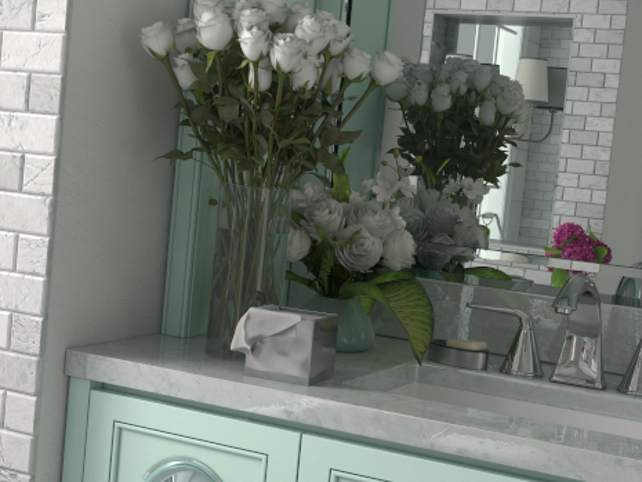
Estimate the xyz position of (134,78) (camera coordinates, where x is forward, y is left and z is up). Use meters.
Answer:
(2.17, 0.33, 0.29)

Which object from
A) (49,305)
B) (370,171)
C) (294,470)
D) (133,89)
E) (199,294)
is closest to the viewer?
(294,470)

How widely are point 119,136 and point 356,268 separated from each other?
50 centimetres

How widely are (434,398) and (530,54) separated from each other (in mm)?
716

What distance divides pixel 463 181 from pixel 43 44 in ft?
3.08

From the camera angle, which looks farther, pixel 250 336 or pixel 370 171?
pixel 370 171

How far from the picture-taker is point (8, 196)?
2036 mm

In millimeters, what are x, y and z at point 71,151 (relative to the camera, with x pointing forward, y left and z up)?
(2030, 418, 150)

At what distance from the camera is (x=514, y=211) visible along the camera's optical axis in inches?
97.8

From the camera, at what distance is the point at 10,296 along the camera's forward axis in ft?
6.69

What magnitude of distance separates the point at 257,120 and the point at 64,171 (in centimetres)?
33

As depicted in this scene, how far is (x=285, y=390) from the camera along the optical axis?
1.91 meters

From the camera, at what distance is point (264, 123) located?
2.05 meters

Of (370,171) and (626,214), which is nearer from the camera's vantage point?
(626,214)

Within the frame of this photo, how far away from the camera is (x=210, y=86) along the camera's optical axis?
2061 mm

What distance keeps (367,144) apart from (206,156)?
1.47ft

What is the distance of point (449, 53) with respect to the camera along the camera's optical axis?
2.53 meters

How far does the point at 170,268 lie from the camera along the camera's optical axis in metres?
2.33

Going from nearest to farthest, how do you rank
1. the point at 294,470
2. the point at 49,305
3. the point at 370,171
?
the point at 294,470
the point at 49,305
the point at 370,171

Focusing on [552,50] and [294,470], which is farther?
[552,50]

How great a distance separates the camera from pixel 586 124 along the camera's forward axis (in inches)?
95.2

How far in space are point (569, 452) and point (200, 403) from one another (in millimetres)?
627

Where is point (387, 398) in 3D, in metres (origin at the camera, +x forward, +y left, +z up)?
(1.93, -0.10, -0.25)
